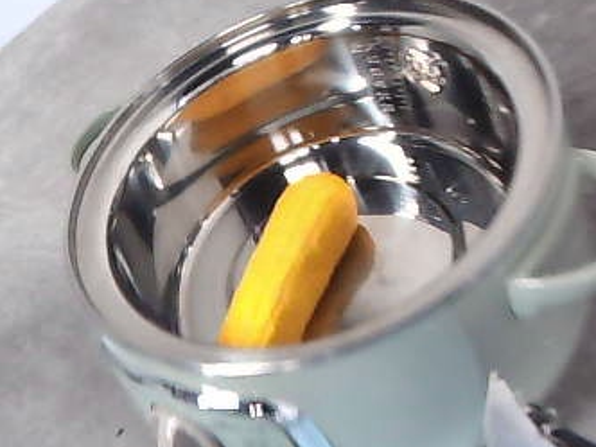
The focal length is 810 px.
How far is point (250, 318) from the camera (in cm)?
39.9
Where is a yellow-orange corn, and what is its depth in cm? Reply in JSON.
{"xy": [293, 262], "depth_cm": 41.1}
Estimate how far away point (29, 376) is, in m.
0.550
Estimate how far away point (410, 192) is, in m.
0.458
